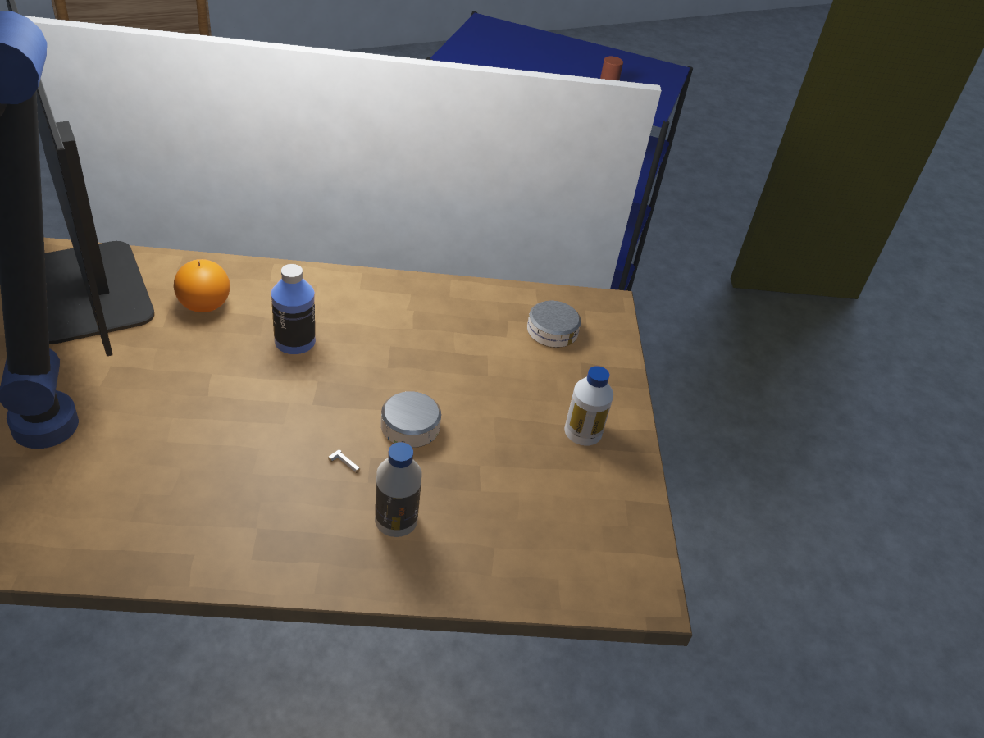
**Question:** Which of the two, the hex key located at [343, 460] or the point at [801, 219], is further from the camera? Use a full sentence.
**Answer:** Of the hex key located at [343, 460] and the point at [801, 219], the one farther from the camera is the point at [801, 219].

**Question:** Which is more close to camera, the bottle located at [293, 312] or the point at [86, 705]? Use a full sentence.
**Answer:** In the comparison between the bottle located at [293, 312] and the point at [86, 705], the closer to the camera is the bottle located at [293, 312].

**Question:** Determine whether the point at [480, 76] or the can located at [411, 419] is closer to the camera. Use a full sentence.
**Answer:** Of the can located at [411, 419] and the point at [480, 76], the one nearer the lens is the can located at [411, 419].

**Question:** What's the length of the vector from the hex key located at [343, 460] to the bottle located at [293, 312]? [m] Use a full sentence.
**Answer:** Going straight from the hex key located at [343, 460] to the bottle located at [293, 312] covers 0.24 meters.

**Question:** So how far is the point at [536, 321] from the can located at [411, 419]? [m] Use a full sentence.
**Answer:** Between the point at [536, 321] and the can located at [411, 419], the distance is 0.30 meters.

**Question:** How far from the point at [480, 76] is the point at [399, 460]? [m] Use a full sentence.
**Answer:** From the point at [399, 460] to the point at [480, 76] it is 0.76 meters.

